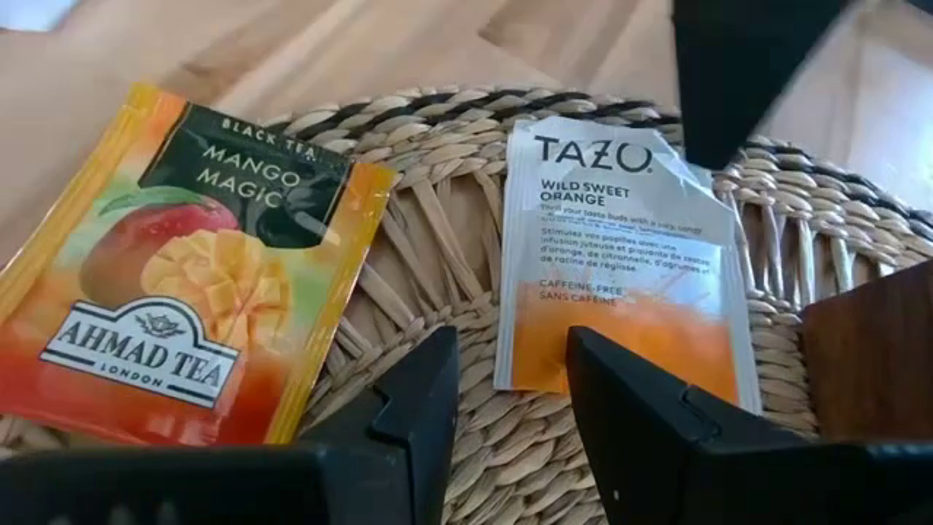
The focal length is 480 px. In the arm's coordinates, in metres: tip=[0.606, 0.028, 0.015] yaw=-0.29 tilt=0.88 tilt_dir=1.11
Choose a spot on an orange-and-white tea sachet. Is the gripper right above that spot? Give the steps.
Orange-and-white tea sachet: at (627, 277)
Spot straight below the gripper: (522, 347)
Gap right in the image ~ 0.025 m
Gap up in the image ~ 0.018 m
Image right, in the arm's axes = (cos(yaw), sin(yaw)) = (cos(-0.29), sin(-0.29)) = (0.958, -0.286)
Image up, in the arm's axes = (-sin(yaw), cos(yaw)) = (0.286, 0.958)
Move = gap right * image right + gap up * image up = 0.025 * (0.958, -0.286) + 0.018 * (0.286, 0.958) = (0.029, 0.010) m
New position = tip + move = (0.606, 0.028) + (0.029, 0.010) = (0.635, 0.038) m
Distance to move = sqrt(0.029**2 + 0.010**2) = 0.031 m
Lined up (within 0.02 m)? 0.031 >= 0.02, so no
